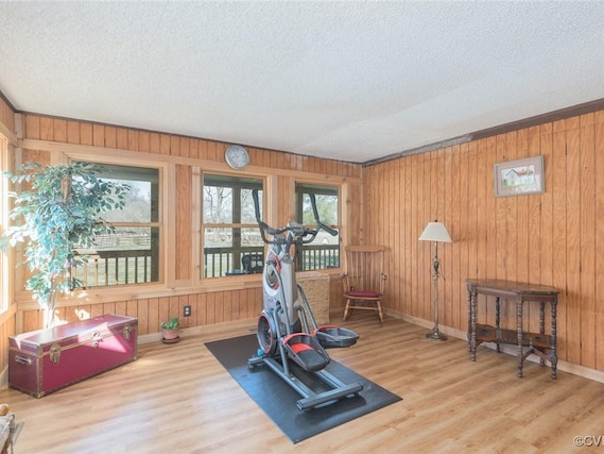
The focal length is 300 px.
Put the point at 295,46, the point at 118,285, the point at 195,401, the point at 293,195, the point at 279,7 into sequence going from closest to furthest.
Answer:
the point at 279,7 → the point at 295,46 → the point at 195,401 → the point at 118,285 → the point at 293,195

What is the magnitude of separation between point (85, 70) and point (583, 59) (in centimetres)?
355

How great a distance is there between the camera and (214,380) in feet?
8.84

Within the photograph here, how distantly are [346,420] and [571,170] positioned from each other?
3.09m

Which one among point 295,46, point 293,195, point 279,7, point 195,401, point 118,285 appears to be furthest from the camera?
point 293,195

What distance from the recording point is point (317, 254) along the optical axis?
16.9 ft

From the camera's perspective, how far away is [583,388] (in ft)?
8.53

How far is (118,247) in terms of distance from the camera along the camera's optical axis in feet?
11.6

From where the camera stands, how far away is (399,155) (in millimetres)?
4637

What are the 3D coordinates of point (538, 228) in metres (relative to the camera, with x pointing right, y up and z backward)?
(2.47, -0.01, -3.15)

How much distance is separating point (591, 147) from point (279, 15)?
3.05m

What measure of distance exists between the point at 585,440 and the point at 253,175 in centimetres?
408

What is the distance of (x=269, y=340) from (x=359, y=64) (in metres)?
2.58

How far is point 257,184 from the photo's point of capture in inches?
175

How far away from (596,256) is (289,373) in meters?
2.99

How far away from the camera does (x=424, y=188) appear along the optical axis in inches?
170

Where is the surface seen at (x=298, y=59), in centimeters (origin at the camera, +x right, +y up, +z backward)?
(-2, 116, -209)

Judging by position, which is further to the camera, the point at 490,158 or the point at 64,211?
the point at 490,158

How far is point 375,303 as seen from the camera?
4.92m

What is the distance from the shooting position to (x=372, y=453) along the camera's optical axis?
71.2 inches

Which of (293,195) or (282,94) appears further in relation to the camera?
(293,195)

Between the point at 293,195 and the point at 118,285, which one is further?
the point at 293,195

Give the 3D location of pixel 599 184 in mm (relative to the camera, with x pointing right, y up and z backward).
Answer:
(2714, 389, -2761)
